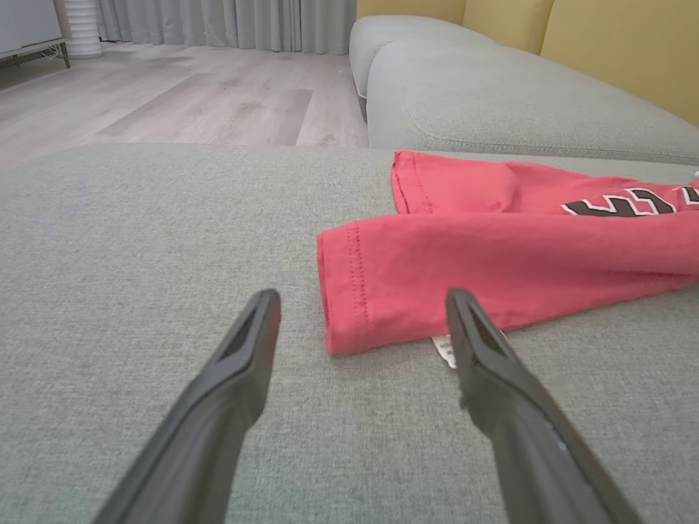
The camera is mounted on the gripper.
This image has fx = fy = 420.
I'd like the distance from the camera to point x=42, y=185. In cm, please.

33.3 cm.

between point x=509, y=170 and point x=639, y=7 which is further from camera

Point x=639, y=7.

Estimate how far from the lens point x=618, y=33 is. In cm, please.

105.5 cm.

